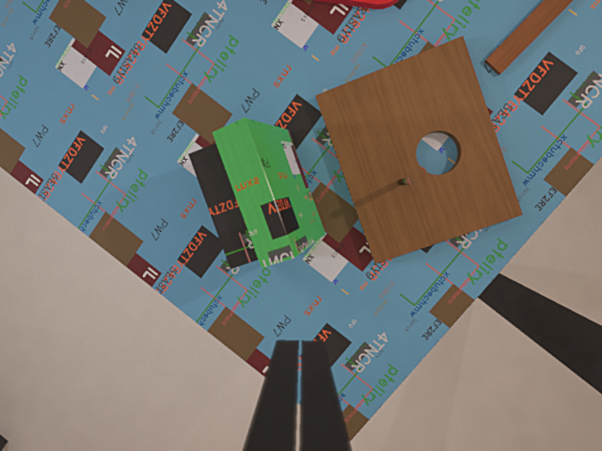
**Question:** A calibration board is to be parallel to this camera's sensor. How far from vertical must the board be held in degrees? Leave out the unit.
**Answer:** 82

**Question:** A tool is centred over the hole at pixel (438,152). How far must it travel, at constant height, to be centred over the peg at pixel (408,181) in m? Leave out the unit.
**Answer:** 0.051

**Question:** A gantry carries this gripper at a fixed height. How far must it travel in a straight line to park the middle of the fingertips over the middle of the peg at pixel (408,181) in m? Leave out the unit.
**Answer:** 0.095

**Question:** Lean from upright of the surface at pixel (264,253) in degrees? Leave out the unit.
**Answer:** 79

